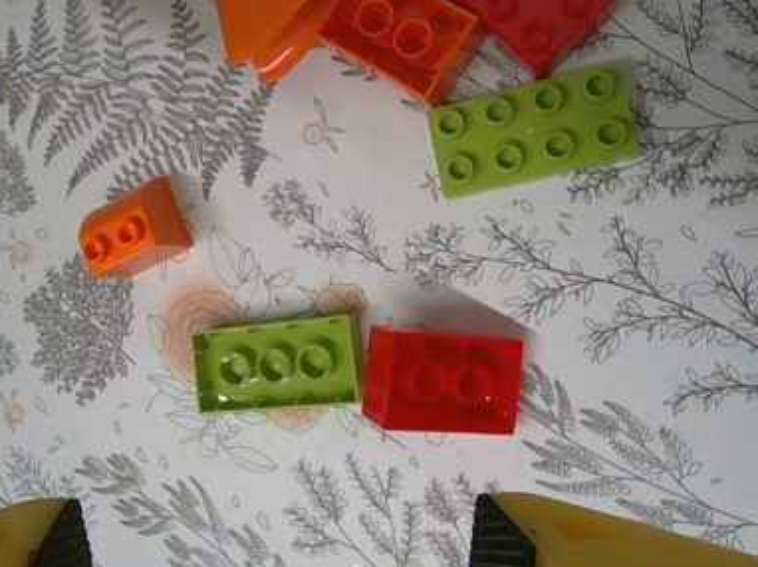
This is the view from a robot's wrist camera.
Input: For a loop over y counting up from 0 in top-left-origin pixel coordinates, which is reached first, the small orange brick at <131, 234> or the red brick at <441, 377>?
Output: the small orange brick
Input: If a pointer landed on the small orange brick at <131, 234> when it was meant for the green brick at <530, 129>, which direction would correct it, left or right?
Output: right
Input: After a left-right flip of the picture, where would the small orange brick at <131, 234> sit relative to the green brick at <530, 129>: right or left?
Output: right
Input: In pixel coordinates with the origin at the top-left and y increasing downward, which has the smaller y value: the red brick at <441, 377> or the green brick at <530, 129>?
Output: the green brick
